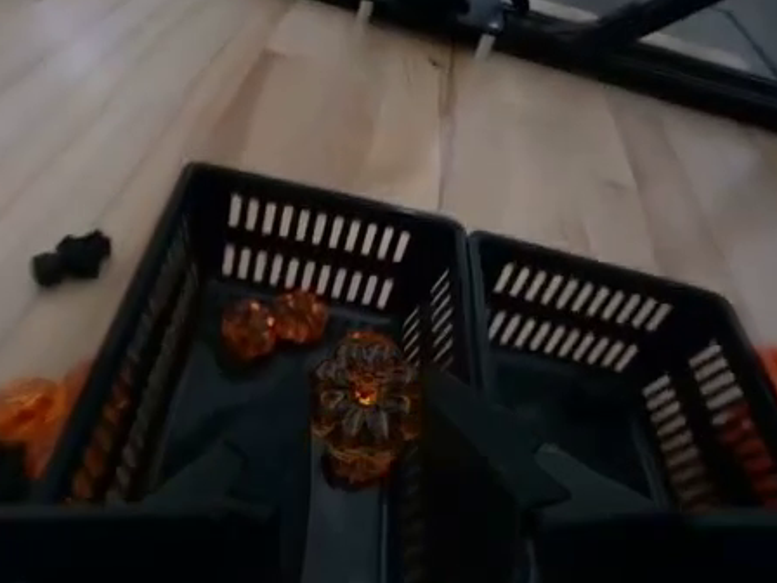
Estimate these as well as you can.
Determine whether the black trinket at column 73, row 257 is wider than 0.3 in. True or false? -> true
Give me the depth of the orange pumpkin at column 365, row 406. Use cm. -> The orange pumpkin at column 365, row 406 appears at a camera distance of 10.6 cm.
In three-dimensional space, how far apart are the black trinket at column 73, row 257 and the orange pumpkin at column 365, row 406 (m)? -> The distance from the black trinket at column 73, row 257 to the orange pumpkin at column 365, row 406 is 0.178 m.
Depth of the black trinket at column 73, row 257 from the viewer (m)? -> The black trinket at column 73, row 257 sits 0.237 m from the camera.
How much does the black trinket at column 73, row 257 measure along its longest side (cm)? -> The object referred to as the black trinket at column 73, row 257 is roughly 3.2 cm long.
